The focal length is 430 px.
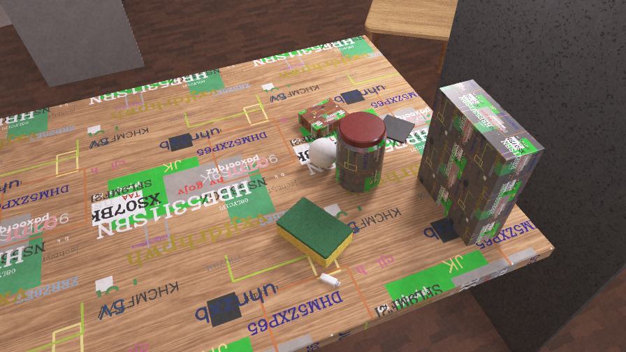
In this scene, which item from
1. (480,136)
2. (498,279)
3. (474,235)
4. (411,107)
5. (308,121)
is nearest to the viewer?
(480,136)

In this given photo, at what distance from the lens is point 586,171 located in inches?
37.84

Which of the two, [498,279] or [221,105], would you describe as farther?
[498,279]

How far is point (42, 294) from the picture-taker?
0.673m

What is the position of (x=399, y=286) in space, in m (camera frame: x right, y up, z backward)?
(0.134, -0.172, -0.669)

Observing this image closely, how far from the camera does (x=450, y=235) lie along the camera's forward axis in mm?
729

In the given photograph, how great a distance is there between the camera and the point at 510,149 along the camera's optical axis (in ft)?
1.877

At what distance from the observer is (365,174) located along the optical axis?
2.464 feet

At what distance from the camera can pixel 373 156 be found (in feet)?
2.369

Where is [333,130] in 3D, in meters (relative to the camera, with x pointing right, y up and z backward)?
(0.043, 0.095, -0.906)

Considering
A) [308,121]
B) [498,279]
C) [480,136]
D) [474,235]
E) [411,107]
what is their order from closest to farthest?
[480,136], [474,235], [308,121], [411,107], [498,279]

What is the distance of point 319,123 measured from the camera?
2.904 feet

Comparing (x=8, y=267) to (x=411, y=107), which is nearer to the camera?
(x=8, y=267)

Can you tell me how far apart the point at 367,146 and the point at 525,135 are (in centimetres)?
23.2

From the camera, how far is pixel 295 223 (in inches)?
27.96

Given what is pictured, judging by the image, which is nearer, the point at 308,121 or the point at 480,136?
the point at 480,136

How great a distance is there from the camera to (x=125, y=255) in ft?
2.352

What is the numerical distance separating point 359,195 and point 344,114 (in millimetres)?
201

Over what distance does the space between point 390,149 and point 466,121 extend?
26.1 cm

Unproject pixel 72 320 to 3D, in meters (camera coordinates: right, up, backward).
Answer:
(-0.360, -0.216, -0.644)

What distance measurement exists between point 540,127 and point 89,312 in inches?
40.67

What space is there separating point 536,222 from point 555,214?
79mm

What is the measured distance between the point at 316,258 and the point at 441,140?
0.910 feet
